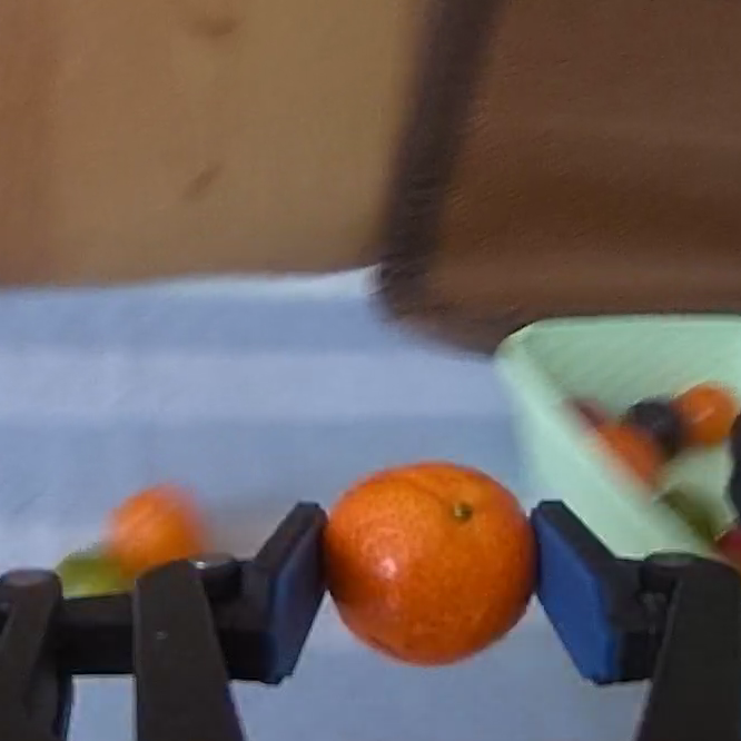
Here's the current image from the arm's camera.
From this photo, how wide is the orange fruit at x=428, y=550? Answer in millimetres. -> 34 millimetres
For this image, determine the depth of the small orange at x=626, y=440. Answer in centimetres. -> 30.7 centimetres
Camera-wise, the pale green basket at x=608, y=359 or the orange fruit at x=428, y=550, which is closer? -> the orange fruit
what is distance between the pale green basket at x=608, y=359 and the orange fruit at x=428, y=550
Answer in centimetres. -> 24.1 centimetres
